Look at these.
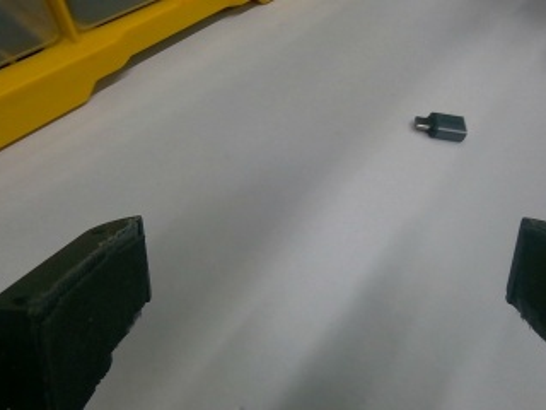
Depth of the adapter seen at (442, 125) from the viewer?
7.6 inches

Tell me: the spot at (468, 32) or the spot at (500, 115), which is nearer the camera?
the spot at (500, 115)

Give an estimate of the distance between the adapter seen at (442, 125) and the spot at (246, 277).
5.2 inches

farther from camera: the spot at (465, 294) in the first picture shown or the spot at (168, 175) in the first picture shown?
the spot at (168, 175) in the first picture shown

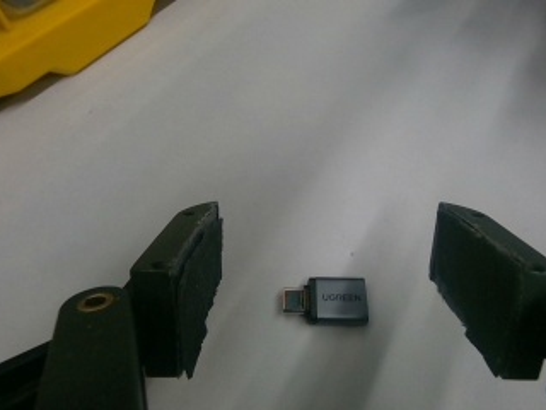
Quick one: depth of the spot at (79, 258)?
5.2 inches

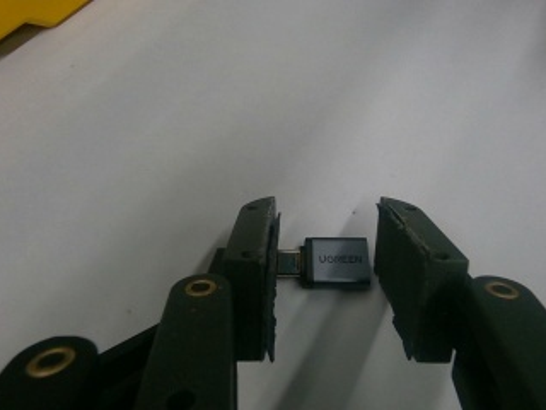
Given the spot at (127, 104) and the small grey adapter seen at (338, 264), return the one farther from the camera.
the spot at (127, 104)

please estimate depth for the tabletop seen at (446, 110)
5.5 inches

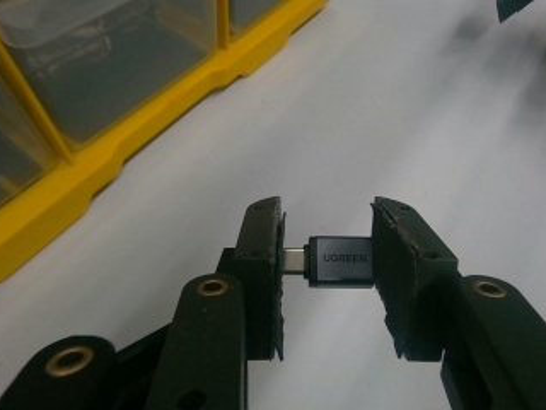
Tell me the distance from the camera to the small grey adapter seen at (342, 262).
3.6 inches

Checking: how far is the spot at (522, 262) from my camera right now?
8.3 inches

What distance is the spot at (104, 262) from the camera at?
7.7 inches

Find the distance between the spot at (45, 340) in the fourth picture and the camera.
6.8 inches

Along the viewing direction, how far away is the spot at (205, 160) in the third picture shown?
5.2 inches

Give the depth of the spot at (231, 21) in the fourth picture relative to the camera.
9.3 inches

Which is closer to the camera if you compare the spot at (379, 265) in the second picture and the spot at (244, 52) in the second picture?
the spot at (379, 265) in the second picture

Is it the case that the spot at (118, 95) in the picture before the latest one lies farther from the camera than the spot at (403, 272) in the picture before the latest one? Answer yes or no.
yes

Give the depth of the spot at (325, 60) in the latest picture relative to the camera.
11.5 inches

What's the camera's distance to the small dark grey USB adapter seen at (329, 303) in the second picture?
4.6 inches

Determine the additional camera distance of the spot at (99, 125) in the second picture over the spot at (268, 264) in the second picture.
1.2 inches

